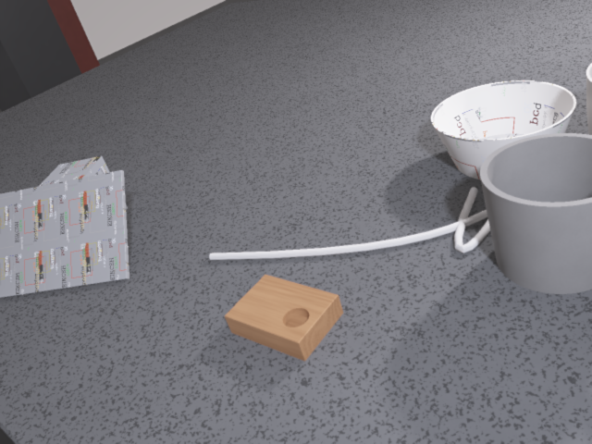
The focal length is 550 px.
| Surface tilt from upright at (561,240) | 5° |
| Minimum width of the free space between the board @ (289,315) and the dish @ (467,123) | 0.177 metres |
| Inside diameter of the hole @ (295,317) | 0.019 metres |
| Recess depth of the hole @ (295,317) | 0.008 metres |
